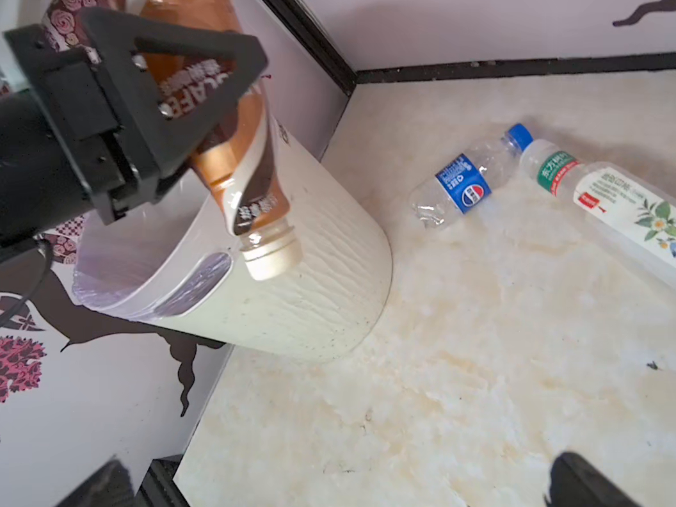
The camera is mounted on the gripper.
> If a vertical line is drawn on the image halfway between the brown bottle at <237, 162> and the blue label at <465, 187>, is the brown bottle at <237, 162> to its left or right?
left
> If the blue label at <465, 187> got shoved away from the brown bottle at <237, 162>, would it move to the right from the camera's view?
yes
> If a photographer sorted just the brown bottle at <237, 162> and the blue label at <465, 187> into near and far layers, would the blue label at <465, 187> go in the foreground or the background?
the background
